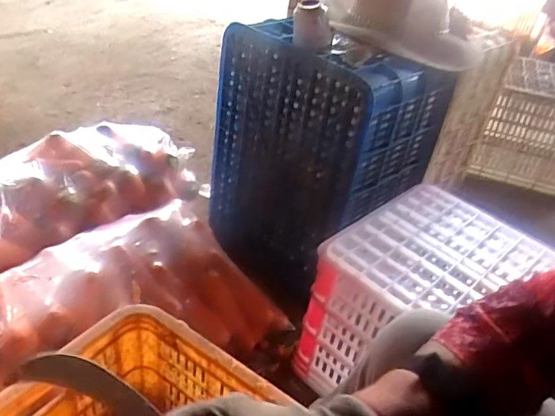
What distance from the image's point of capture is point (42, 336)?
71.5 cm

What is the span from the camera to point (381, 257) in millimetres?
799

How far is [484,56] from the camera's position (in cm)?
102.0

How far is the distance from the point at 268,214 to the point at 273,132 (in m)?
0.19

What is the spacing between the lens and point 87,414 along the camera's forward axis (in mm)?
650

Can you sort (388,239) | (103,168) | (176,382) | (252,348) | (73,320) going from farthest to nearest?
1. (103,168)
2. (252,348)
3. (388,239)
4. (73,320)
5. (176,382)

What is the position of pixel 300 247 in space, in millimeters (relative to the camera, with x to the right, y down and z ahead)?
(47, 81, 1034)

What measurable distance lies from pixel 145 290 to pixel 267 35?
1.612ft

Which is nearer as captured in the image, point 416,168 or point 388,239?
point 388,239

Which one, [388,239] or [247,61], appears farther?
[247,61]

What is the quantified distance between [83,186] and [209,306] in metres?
0.36

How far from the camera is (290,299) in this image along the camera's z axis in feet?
3.56

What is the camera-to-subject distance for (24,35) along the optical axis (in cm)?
231.0

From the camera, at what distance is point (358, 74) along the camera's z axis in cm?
80.6

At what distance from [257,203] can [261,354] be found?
0.31 m

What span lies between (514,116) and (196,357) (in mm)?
1301

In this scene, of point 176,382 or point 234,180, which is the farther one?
point 234,180

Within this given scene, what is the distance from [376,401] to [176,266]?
0.59 m

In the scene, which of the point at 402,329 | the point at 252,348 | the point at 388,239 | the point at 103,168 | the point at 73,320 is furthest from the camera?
the point at 103,168

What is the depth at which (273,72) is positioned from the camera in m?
0.95

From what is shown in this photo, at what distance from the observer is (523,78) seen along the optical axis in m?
1.62

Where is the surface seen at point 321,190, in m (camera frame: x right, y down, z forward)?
(0.081, -0.033, 0.932)

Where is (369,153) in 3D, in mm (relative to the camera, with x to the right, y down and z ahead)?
(158, -94, 869)
